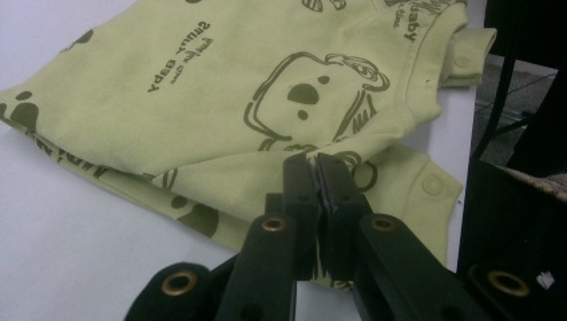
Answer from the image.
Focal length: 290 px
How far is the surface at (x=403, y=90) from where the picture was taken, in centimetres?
about 14.6 cm
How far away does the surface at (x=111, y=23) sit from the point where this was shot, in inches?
about 6.8 in
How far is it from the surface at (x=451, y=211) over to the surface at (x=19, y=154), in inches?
about 8.8 in
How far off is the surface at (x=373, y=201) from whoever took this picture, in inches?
about 4.4 in
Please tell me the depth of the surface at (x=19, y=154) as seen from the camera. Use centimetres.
about 15.5 cm
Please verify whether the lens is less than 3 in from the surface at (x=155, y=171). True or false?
false
